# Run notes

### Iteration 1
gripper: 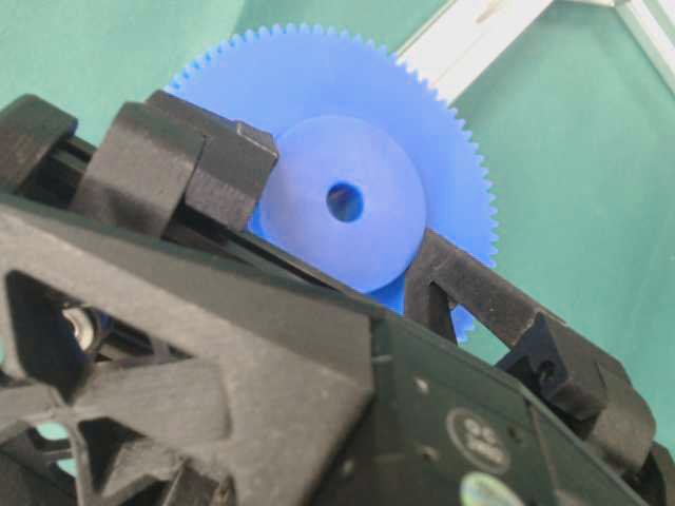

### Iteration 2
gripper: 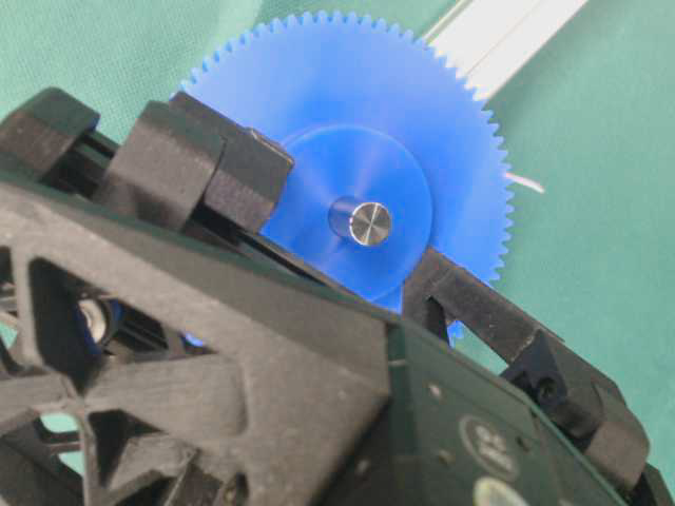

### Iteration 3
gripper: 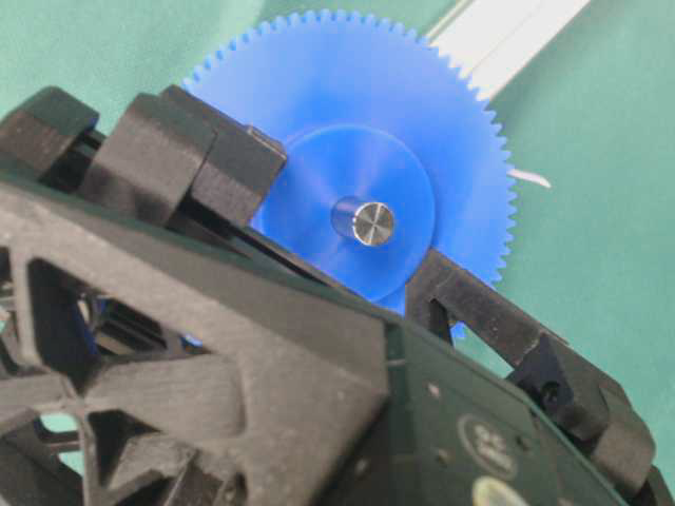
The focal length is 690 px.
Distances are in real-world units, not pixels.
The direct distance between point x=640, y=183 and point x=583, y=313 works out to 5.1 centimetres.
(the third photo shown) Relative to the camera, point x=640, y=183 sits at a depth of 24.6 centimetres.
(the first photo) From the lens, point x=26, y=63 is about 29.1 centimetres away.
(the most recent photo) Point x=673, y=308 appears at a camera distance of 25.1 centimetres.
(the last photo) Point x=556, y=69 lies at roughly 24.4 centimetres from the camera.
